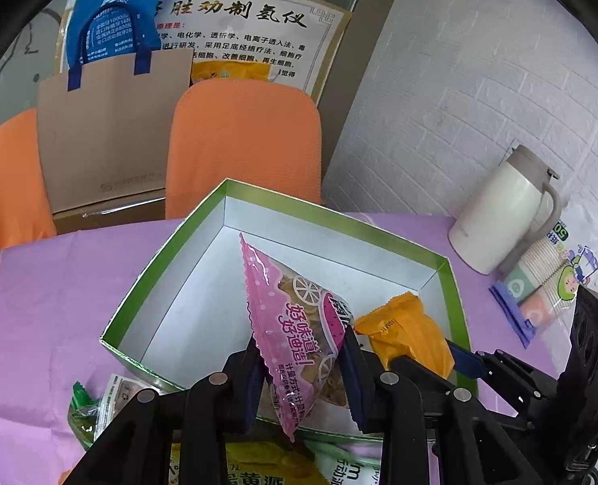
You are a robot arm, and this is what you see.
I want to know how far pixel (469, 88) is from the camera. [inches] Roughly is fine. 16 inches.
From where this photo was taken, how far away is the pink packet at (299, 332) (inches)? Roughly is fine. 4 inches.
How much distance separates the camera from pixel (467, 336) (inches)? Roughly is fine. 7 inches.
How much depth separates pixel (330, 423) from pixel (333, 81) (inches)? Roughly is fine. 24 inches.
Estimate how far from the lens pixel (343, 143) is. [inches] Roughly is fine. 36 inches.
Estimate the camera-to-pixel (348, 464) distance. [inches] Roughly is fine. 5 inches.
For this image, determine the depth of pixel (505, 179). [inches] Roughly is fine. 12 inches.
